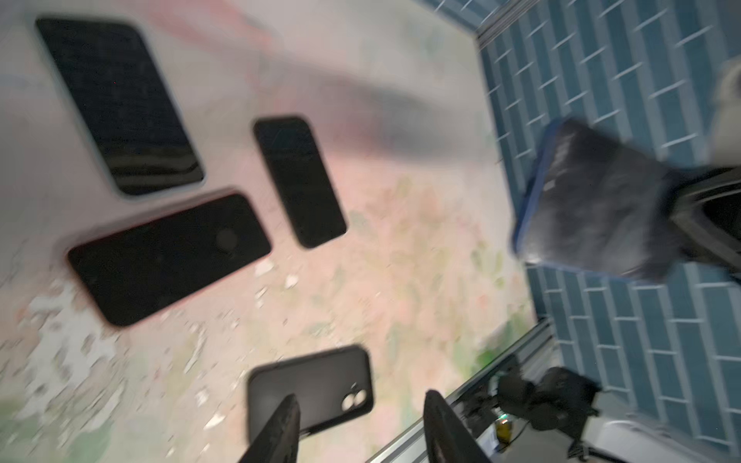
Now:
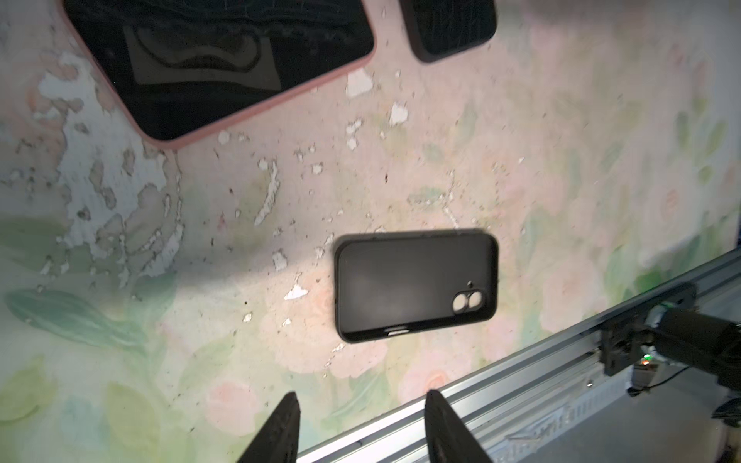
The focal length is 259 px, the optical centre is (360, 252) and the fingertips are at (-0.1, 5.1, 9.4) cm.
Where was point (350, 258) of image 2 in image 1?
[259, 384]
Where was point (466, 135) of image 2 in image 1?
[338, 285]
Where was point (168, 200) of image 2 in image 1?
[114, 367]
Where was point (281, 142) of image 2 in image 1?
[208, 311]
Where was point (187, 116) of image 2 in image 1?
[142, 308]
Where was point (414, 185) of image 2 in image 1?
[306, 323]
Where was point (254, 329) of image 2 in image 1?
[176, 460]
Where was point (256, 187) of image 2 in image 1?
[187, 344]
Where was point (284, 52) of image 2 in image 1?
[214, 260]
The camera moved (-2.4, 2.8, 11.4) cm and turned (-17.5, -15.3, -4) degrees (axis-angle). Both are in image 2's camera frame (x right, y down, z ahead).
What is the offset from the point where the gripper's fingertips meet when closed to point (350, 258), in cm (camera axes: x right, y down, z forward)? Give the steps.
Same point in image 1: (259, 384)
Lens distortion: small, but non-square pixels can throw off triangulation
Depth ≈ 19.3 cm
Right of the camera = (x - centre x) · depth / focal length = (350 - 360) · 19.3 / 259 = -0.7 cm
Down from the camera = (y - centre y) · depth / focal length = (258 - 252) · 19.3 / 259 = 0.4 cm
Offset = (right, down, depth) - fingertips = (-0.7, 0.4, 19.3) - (-0.1, 5.1, 9.4) = (-0.6, -4.7, 9.9) cm
Between the fingers? no
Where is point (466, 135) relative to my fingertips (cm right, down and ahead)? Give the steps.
Same point in image 1: (338, 285)
Lens distortion: small, but non-square pixels can throw off triangulation
Depth ≈ 21.4 cm
Right of the camera ≈ 8.7 cm
Down from the camera ≈ -9.1 cm
Offset = (right, down, depth) - fingertips = (8.7, -9.1, 21.4) - (-0.1, 5.1, 9.4) = (8.8, -14.2, 12.0) cm
Between the fingers? no
